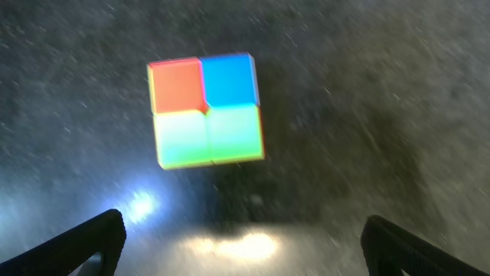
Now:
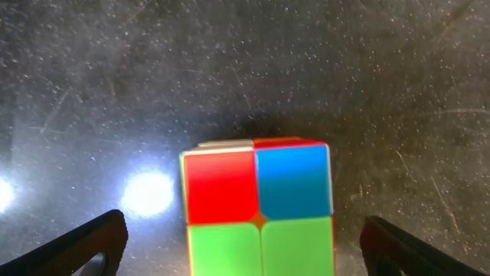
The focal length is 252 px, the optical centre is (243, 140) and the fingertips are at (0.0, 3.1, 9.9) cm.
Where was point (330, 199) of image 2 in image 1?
[255, 93]
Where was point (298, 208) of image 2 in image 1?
[232, 98]
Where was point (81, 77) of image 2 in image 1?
[75, 43]
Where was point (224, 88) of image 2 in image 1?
[188, 46]
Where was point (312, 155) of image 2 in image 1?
[241, 63]
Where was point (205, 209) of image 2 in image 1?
[166, 101]
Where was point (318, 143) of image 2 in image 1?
[245, 55]
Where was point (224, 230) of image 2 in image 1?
[180, 115]
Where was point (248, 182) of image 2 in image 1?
[197, 82]
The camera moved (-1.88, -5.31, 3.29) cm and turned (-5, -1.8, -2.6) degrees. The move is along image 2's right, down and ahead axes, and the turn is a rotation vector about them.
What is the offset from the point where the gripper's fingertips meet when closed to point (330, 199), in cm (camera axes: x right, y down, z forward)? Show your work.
Same point in image 1: (255, 93)
Lens distortion: small
With the camera's turn undone = (255, 93) rotated by (5, 1.8, 2.6) degrees = (266, 70)
Shift in y = 70 - 199 = -129 px
Pixels from centre = 70 - 140 = -70 px
Depth = (focal length * move down - pixels from centre * move ahead) / shift = (252 * (-5.31) - (-70) * 3.29) / (-129) = (-1338.12 - (-230.3)) / (-129) = -1107.82 / (-129) = 8.6 cm
Right of the camera = (x - centre x) * depth / focal length = (330 - 243) * 8.6 / 252 = 3.0 cm
Down from the camera = (y - centre y) * depth / focal length = (199 - 140) * 8.6 / 252 = 2.0 cm
Offset = (right, down, depth) - fingertips = (3.0, 2.0, 8.6) - (0.0, 3.1, 9.9) = (3.0, -1.1, -1.3) cm
Is that point where the fingertips would close? maybe
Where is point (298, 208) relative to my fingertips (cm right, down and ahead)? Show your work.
Same point in image 1: (232, 98)
Lens distortion: small
With the camera's turn undone = (232, 98) rotated by (5, 1.8, 2.6) degrees = (242, 75)
Shift in y = 75 - 208 = -133 px
Pixels from centre = 75 - 140 = -65 px
Depth = (focal length * move down - pixels from centre * move ahead) / shift = (252 * (-5.31) - (-65) * 3.29) / (-133) = (-1338.12 - (-213.85)) / (-133) = -1124.27 / (-133) = 8.5 cm
Right of the camera = (x - centre x) * depth / focal length = (298 - 243) * 8.5 / 252 = 1.9 cm
Down from the camera = (y - centre y) * depth / focal length = (208 - 140) * 8.5 / 252 = 2.3 cm
Offset = (right, down, depth) - fingertips = (1.9, 2.3, 8.5) - (0.0, 3.1, 9.9) = (1.9, -0.8, -1.4) cm
Is that point where the fingertips would close? maybe
